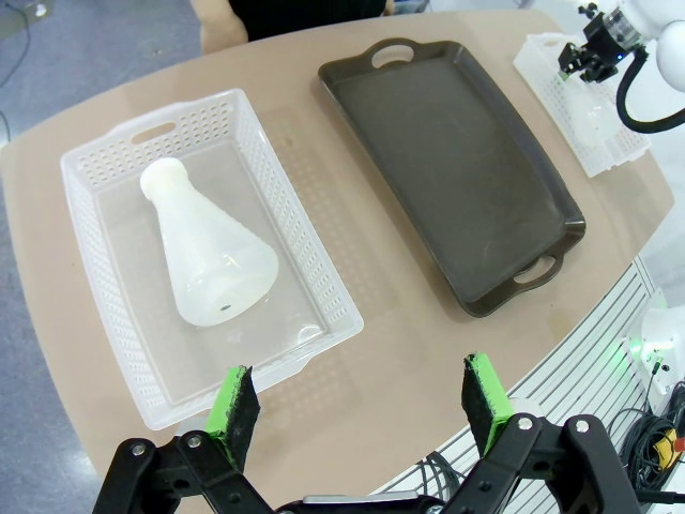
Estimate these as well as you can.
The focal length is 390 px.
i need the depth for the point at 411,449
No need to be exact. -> Around 396 mm.
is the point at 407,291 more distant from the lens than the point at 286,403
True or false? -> True.
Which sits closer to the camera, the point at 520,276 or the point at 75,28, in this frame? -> The point at 520,276.
